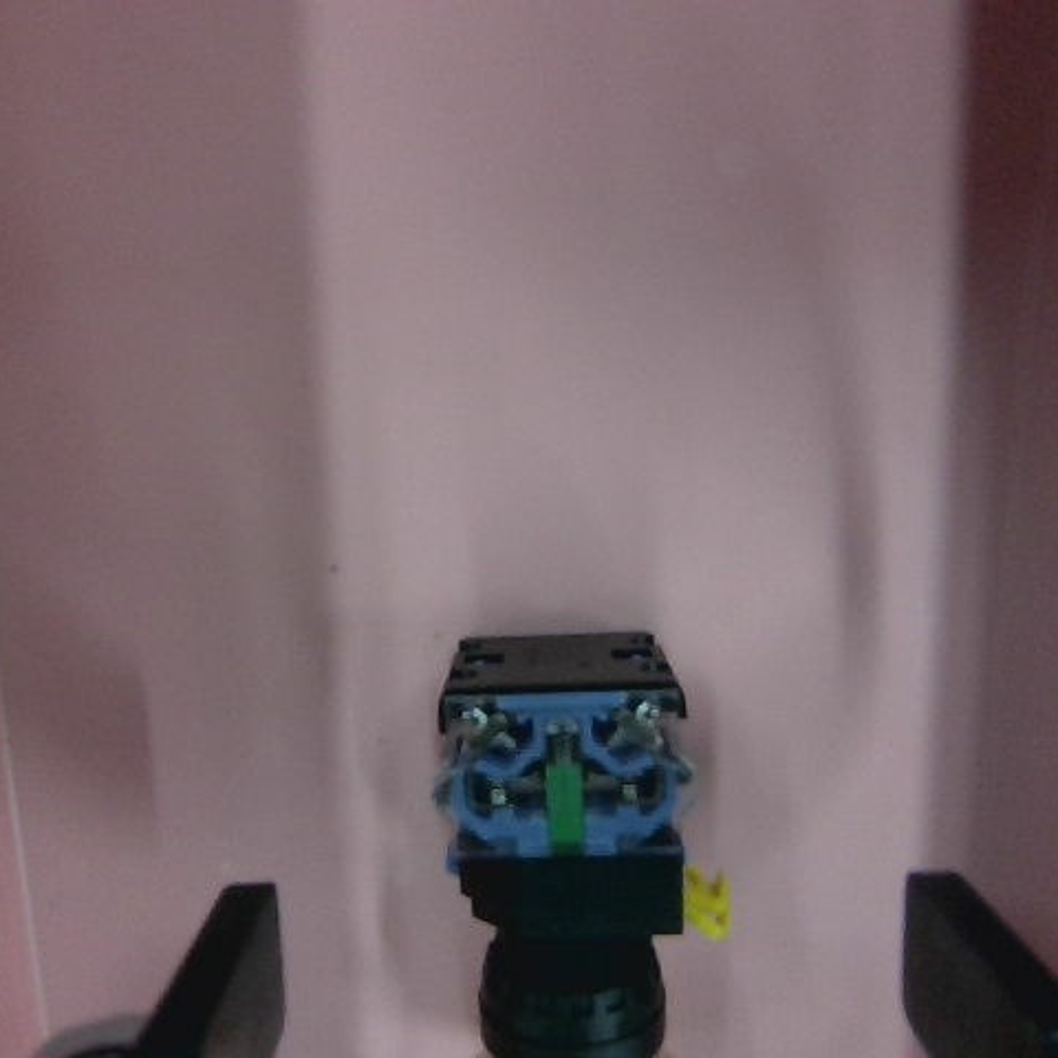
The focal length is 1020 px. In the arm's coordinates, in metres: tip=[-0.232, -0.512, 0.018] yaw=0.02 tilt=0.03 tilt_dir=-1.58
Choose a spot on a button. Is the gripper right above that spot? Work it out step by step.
Button: at (563, 816)
Spot straight below the gripper: (585, 900)
Gap right in the picture ≈ -0.004 m
Gap up in the picture ≈ 0.020 m
Picture right, in the arm's axes = (cos(yaw), sin(yaw)) = (cos(0.02), sin(0.02)) = (1.000, 0.020)
Picture up, in the arm's axes = (-sin(yaw), cos(yaw)) = (-0.020, 1.000)
Move = gap right × picture right + gap up × picture up = -0.004 × (1.000, 0.020) + 0.020 × (-0.020, 1.000) = (-0.004, 0.020) m
New position = tip + move = (-0.232, -0.512) + (-0.004, 0.020) = (-0.236, -0.492) m
Distance to move = √((-0.004)² + 0.020²) = 0.02040 m
Lined up (within 0.02 m)? 0.02040 ≥ 0.02, so no
